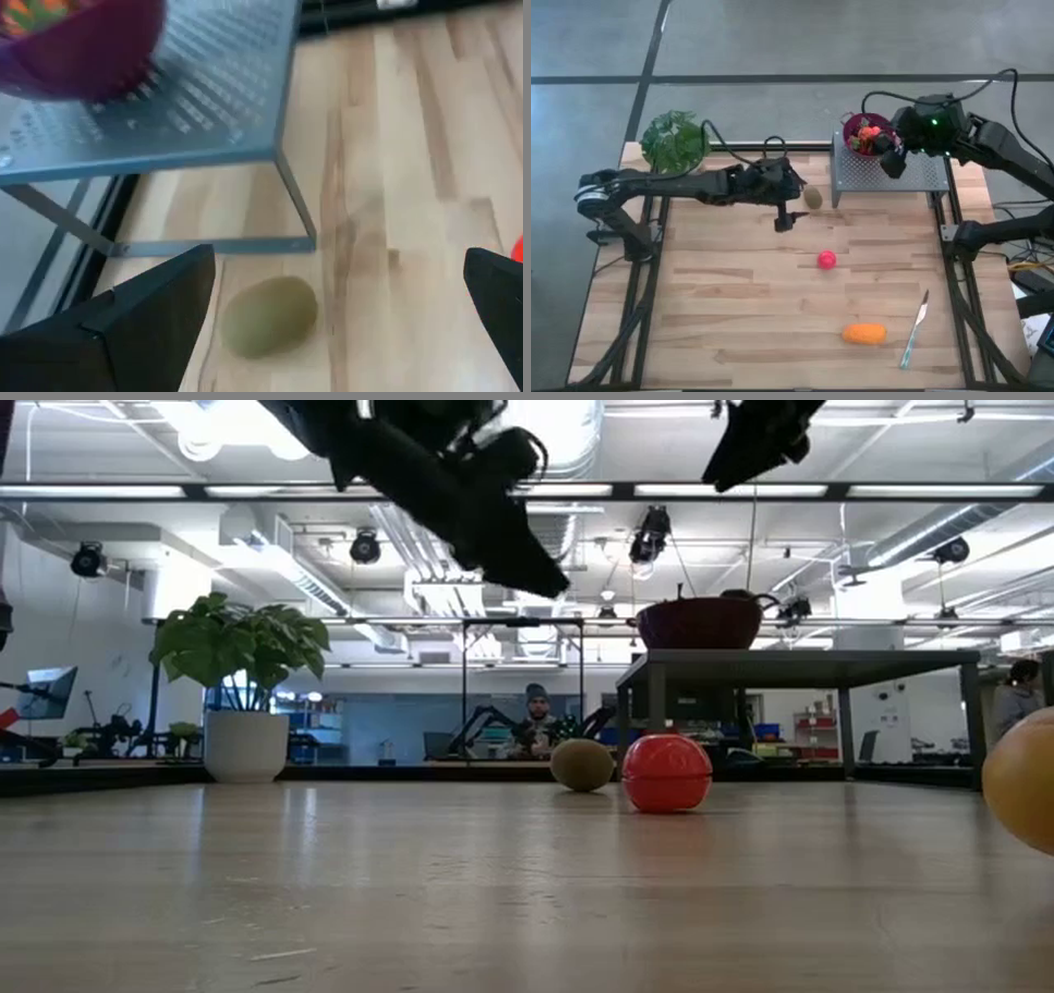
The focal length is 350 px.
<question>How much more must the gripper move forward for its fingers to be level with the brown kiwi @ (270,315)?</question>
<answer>0.098 meters</answer>
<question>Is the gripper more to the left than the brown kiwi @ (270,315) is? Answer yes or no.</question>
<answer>No</answer>
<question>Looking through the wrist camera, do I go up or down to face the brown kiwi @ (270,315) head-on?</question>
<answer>Down</answer>
